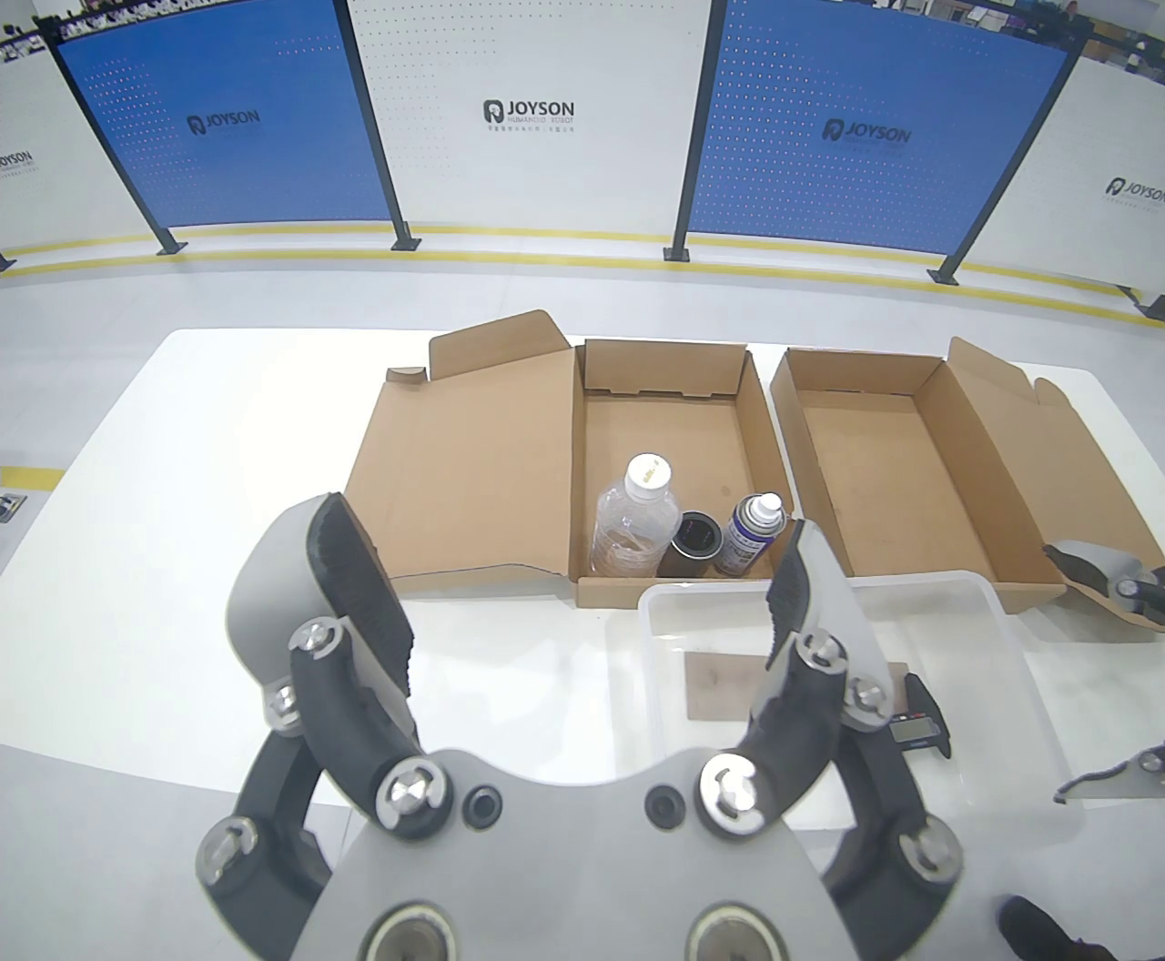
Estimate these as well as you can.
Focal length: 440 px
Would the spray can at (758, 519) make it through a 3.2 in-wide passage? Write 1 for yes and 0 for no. 1
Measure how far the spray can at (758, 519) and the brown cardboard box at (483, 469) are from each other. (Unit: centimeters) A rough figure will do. Around 28 cm
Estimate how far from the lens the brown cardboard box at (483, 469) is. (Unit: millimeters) Around 475 mm
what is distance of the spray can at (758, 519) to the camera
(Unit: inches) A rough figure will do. Around 15 in
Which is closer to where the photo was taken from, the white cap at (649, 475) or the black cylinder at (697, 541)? The white cap
